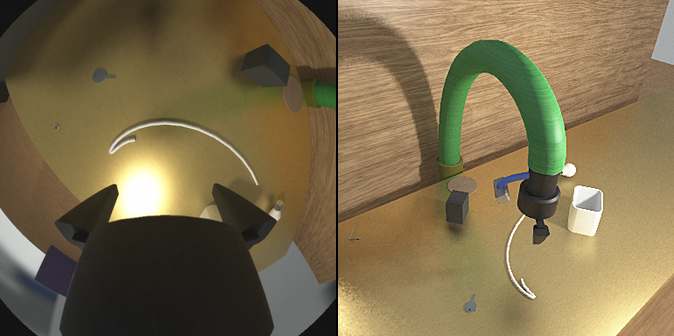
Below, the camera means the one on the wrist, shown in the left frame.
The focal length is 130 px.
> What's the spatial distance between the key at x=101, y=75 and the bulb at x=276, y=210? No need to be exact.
54 centimetres.
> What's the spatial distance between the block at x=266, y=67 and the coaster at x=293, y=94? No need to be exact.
17 centimetres.
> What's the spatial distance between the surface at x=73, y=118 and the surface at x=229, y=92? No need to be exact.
29 centimetres.
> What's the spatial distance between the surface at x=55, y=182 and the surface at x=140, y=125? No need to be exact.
138 centimetres.
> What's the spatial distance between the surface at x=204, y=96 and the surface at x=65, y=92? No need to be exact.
25 centimetres.
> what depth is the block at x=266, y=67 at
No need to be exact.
11 centimetres.
